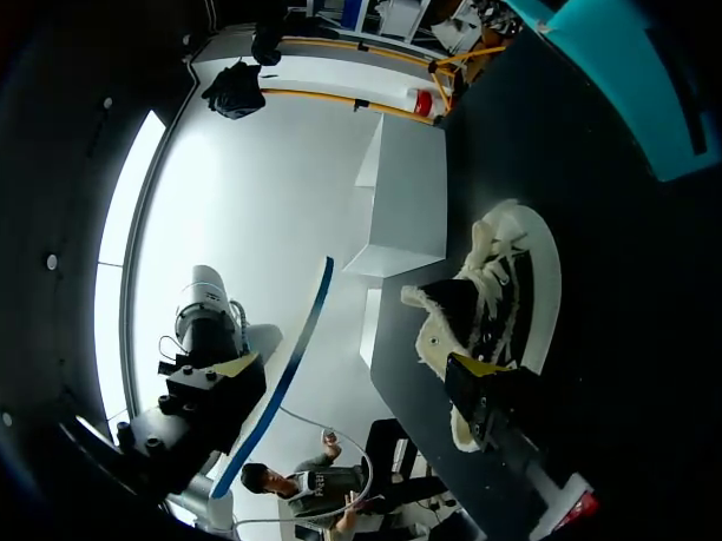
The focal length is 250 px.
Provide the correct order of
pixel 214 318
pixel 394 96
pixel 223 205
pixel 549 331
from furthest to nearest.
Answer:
pixel 394 96 → pixel 223 205 → pixel 214 318 → pixel 549 331

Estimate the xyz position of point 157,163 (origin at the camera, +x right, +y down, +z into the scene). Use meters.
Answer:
(-1.729, -0.920, 1.430)

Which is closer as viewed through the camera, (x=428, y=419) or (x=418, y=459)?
(x=428, y=419)

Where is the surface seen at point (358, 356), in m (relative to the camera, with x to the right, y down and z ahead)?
(-0.020, 0.595, 1.647)

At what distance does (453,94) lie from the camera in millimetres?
1519

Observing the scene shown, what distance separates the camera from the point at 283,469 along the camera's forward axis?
1.471 meters

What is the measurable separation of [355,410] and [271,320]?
89.4 centimetres

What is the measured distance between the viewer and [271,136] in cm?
161.2

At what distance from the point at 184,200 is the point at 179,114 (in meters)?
0.991

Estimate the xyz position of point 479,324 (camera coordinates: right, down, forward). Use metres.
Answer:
(0.089, 0.040, 0.168)

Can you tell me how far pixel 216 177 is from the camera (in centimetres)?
153.5

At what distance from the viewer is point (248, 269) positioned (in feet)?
5.075

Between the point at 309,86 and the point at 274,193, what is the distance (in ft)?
3.878

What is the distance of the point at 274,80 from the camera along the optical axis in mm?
1715

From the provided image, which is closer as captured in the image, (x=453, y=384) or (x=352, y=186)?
(x=453, y=384)

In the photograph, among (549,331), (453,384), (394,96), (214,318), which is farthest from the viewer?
(394,96)

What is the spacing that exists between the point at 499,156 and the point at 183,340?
496 millimetres

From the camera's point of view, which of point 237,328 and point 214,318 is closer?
point 214,318

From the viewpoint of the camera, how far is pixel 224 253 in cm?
152.6

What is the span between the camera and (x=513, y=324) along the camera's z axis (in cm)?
17.7

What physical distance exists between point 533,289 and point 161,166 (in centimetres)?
243.4

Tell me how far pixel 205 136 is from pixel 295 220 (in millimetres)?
1152

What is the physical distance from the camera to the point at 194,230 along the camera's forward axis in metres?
1.495
